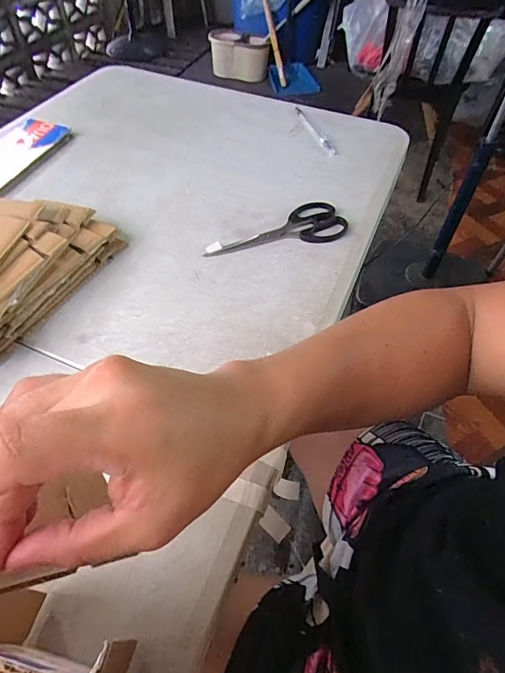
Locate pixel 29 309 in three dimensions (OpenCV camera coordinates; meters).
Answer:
(-0.223, -0.027, 0.408)

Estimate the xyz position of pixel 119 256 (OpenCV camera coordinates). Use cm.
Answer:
(-16.0, -9.6, 49.2)

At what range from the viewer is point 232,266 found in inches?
18.86

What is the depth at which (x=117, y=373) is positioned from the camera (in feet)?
0.542

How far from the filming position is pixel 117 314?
1.419ft

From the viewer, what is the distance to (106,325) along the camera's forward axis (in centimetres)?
42.3

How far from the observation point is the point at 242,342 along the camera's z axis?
0.411 meters

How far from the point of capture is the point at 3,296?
0.386m

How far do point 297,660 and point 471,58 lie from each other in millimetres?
1887

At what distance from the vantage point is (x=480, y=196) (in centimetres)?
201.5

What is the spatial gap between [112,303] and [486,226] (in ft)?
6.197

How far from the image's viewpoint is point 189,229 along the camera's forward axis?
519 millimetres

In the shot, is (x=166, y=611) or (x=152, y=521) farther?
(x=166, y=611)

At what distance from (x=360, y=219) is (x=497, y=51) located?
1.493m

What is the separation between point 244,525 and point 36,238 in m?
0.352

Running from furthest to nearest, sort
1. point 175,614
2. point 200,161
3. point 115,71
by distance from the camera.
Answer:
point 115,71, point 200,161, point 175,614

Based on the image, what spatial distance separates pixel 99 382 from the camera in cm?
16.3

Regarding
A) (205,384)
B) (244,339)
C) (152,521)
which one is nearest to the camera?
(152,521)

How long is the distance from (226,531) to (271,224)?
37.5 centimetres

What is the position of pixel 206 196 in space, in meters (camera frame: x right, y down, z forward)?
(-0.063, -0.192, 0.560)

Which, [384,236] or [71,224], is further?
[384,236]

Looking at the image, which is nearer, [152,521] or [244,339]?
[152,521]

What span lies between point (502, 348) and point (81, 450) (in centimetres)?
26.1
